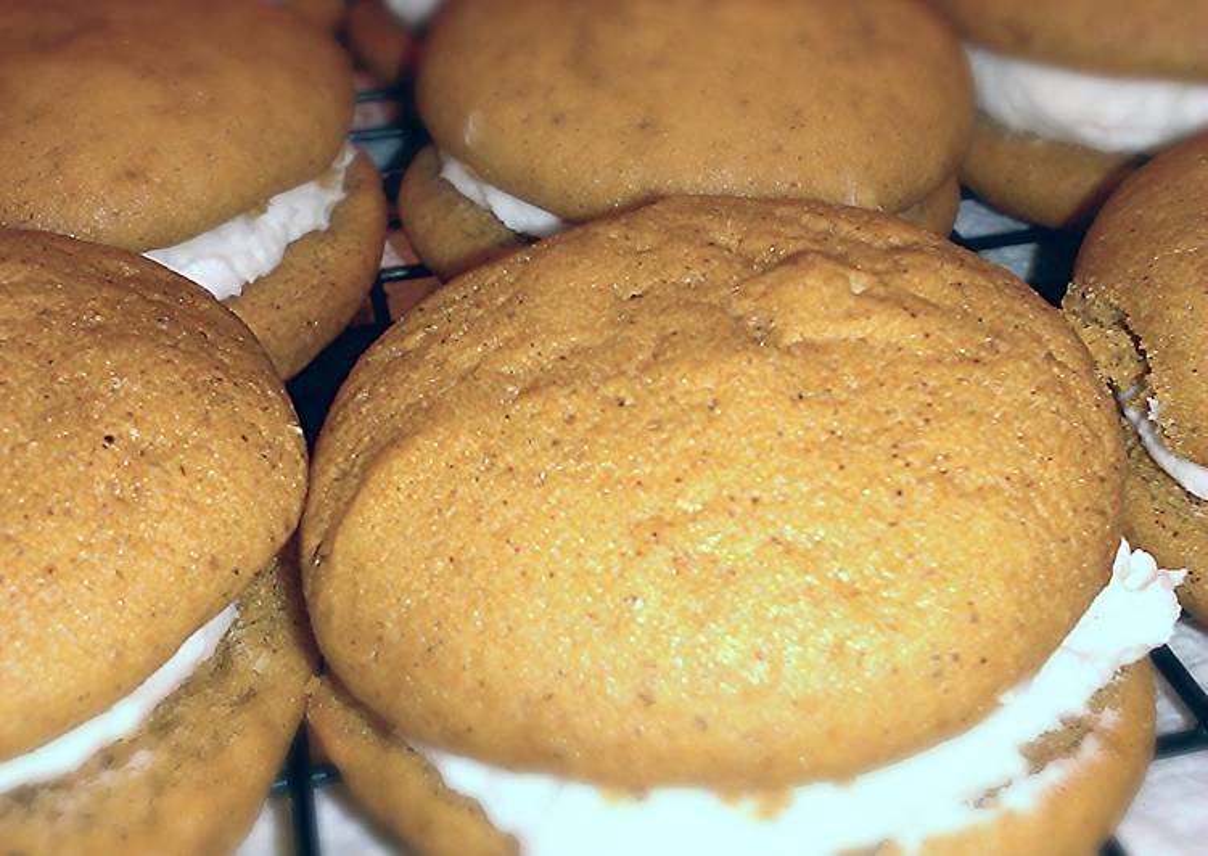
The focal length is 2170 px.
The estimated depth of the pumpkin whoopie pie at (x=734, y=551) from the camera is 18.6 cm.
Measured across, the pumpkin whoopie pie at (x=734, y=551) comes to 7.8 cm.
